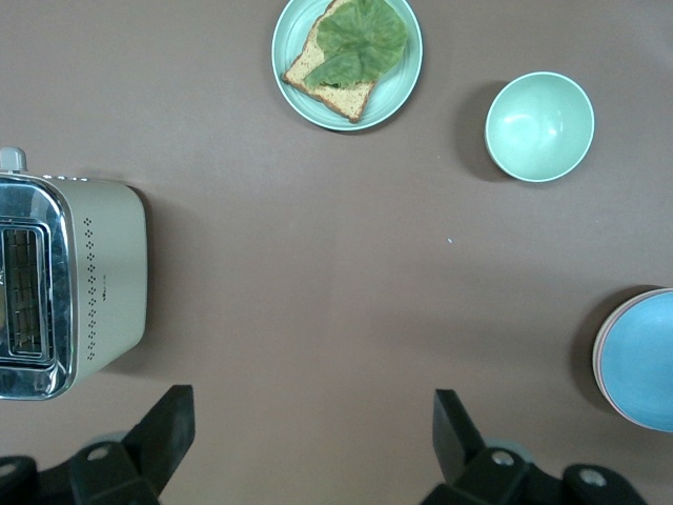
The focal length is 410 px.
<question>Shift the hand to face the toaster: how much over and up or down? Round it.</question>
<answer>28 cm to the left / 6 cm up</answer>
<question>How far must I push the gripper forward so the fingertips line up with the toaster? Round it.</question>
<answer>28 cm</answer>
